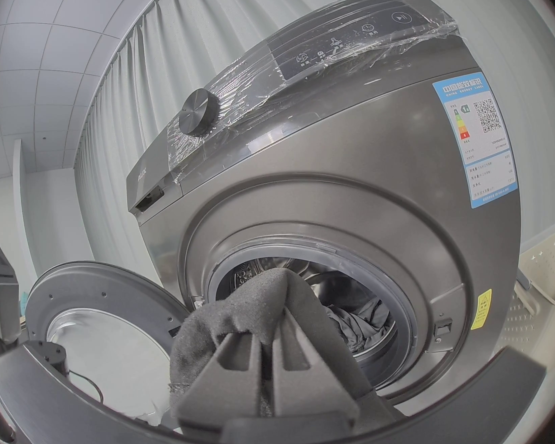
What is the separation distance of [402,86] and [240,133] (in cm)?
16.0

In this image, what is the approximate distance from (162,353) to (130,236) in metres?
1.610

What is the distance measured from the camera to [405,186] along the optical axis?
129 millimetres

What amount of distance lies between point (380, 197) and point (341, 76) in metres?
0.111

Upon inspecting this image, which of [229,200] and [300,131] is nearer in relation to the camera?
[300,131]

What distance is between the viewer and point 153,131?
910mm

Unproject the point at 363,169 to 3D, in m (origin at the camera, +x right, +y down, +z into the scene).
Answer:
(0.074, -0.044, 0.140)

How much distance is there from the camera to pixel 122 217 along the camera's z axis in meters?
1.352

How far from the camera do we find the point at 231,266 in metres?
0.234

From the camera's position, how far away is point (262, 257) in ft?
0.716

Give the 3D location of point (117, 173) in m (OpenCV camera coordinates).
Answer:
(-1.513, -0.441, 1.233)

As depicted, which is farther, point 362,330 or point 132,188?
point 362,330

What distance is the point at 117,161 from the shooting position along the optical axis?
1199 millimetres

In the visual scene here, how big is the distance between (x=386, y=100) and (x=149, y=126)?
1.372 metres

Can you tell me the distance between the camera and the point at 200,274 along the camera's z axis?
284mm

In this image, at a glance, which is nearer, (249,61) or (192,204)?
(249,61)

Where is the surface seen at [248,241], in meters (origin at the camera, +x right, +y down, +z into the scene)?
(-0.036, 0.025, 0.217)

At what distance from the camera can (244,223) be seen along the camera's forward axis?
216 mm

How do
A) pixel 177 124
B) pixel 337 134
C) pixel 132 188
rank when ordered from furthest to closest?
1. pixel 132 188
2. pixel 177 124
3. pixel 337 134

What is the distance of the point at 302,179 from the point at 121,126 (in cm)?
187.0

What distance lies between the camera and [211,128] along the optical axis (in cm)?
17.4

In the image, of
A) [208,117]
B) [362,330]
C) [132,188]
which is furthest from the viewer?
[362,330]

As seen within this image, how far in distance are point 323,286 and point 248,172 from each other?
505mm
